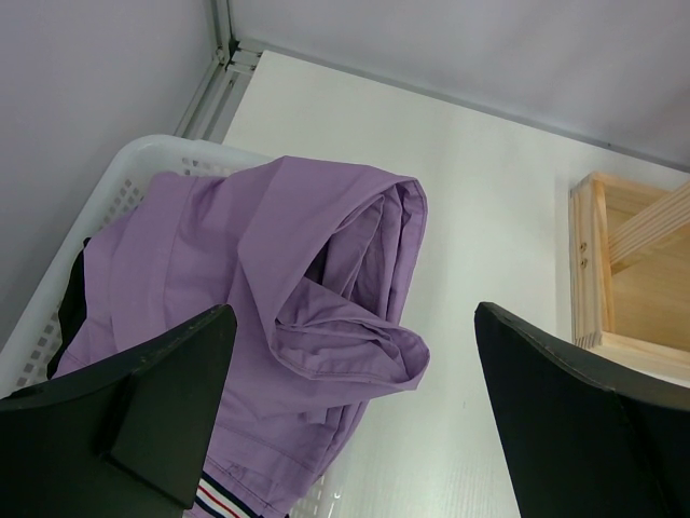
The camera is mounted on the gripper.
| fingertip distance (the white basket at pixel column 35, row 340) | 0.293 metres |
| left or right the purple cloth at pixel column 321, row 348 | left |
